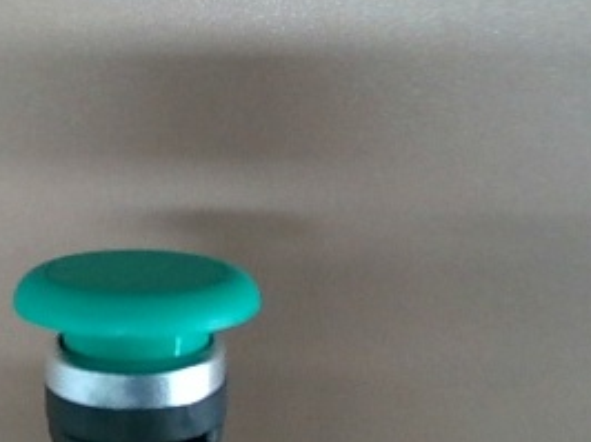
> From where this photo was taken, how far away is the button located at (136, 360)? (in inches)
5.3 in
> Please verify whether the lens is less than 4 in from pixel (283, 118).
no
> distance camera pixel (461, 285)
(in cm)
22.6 cm
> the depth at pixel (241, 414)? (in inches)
9.2 in
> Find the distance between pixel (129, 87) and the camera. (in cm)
21.5 cm
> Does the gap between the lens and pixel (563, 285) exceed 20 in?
no
